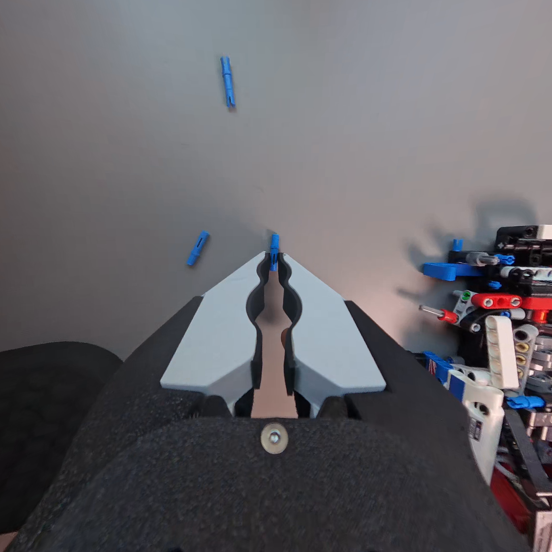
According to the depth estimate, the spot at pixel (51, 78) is 13.5 centimeters from the camera.
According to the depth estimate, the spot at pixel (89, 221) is 14.9 centimeters from the camera.
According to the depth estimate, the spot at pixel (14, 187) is 14.4 centimeters from the camera.
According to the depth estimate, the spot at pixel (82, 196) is 14.6 centimeters from the camera.
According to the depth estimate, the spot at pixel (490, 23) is 13.5 centimeters from the camera.
